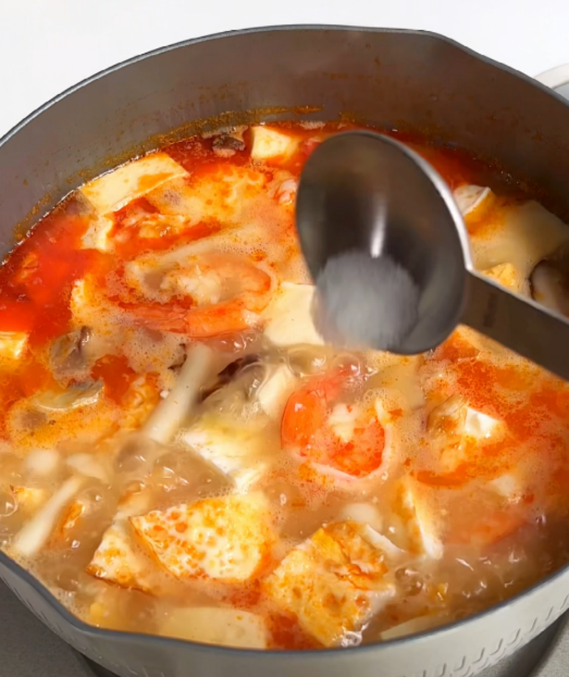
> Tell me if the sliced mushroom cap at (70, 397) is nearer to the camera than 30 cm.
No
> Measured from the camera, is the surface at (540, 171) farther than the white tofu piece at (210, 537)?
Yes
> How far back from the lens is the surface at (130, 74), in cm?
44.1 cm
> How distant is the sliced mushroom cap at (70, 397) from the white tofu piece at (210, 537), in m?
0.076 m
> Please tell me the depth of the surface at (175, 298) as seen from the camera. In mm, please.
434 mm
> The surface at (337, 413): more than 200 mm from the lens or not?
Yes
